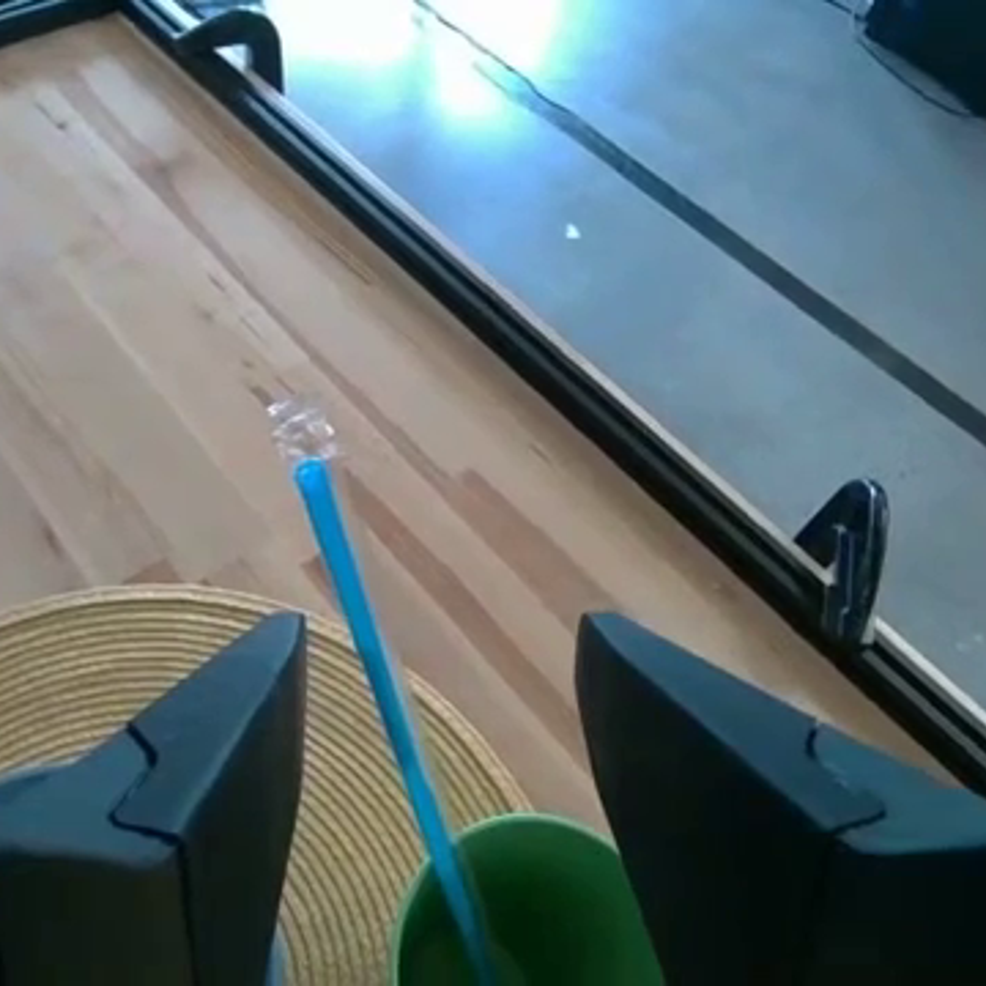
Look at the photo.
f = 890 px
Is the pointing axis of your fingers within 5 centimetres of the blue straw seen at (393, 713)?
No.
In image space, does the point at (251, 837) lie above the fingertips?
No.
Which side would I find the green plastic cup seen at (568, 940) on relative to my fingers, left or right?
Right.
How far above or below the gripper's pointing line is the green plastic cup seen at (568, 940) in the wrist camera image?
Down 20 centimetres.
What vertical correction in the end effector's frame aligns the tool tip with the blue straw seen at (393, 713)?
Down 7 centimetres.
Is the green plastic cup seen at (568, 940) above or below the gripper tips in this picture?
Below.
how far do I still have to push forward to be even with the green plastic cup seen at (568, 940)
Around 14 centimetres.
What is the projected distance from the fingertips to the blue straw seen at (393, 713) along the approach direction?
Around 9 centimetres.
